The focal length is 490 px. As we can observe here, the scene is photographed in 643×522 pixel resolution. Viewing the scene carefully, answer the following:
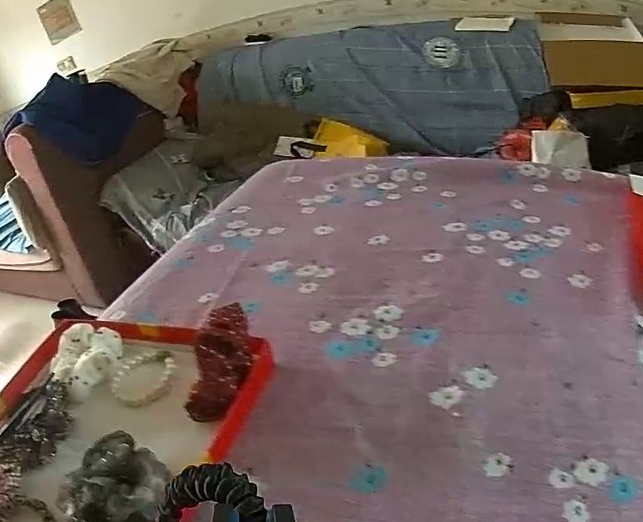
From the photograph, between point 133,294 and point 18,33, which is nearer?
point 133,294

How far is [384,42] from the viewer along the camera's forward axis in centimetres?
167.1

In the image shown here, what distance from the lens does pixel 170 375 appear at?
43.2 cm

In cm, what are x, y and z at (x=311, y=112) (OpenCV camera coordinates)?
(-2.3, -57.3, 183.1)

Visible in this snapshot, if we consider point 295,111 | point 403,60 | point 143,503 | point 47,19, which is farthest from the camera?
point 47,19

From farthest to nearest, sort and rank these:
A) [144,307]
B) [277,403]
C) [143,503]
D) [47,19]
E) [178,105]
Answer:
1. [47,19]
2. [178,105]
3. [144,307]
4. [277,403]
5. [143,503]

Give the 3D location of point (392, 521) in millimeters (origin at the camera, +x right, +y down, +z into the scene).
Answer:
(51, 165, 286)

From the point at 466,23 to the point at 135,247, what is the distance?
1560 millimetres

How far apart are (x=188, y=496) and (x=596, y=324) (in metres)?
0.409

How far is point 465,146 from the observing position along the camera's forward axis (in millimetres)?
1595

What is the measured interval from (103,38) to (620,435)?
115.56 inches

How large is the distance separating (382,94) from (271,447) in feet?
5.108

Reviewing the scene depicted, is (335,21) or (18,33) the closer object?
(335,21)

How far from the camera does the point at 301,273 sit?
0.558m

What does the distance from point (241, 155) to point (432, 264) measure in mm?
1474

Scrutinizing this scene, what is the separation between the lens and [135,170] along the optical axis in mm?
1874

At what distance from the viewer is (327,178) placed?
0.773 metres

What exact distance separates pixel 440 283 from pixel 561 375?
16.6cm

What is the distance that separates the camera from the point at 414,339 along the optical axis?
434mm

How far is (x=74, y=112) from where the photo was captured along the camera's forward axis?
5.504 ft

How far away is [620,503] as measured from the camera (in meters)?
0.261

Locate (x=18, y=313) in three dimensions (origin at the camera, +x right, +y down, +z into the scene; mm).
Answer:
(-1645, 212, 2329)

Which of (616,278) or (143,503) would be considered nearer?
(143,503)
